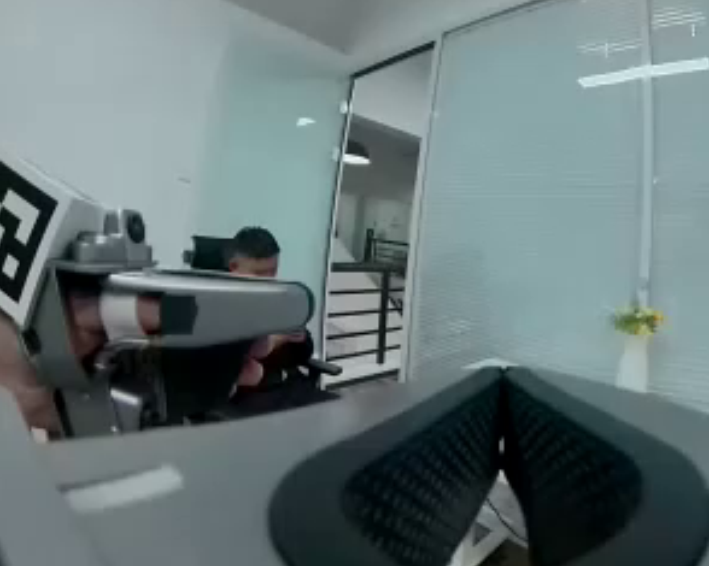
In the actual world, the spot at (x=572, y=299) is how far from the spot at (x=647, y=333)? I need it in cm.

The 3D distance between the spot at (x=572, y=299) and the spot at (x=647, y=333) comes to 33.7 cm.

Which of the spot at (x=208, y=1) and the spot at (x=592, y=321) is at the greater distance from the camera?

Of the spot at (x=208, y=1) and the spot at (x=592, y=321), the more remote from the camera is the spot at (x=208, y=1).

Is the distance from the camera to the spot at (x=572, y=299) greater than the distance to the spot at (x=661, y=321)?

yep

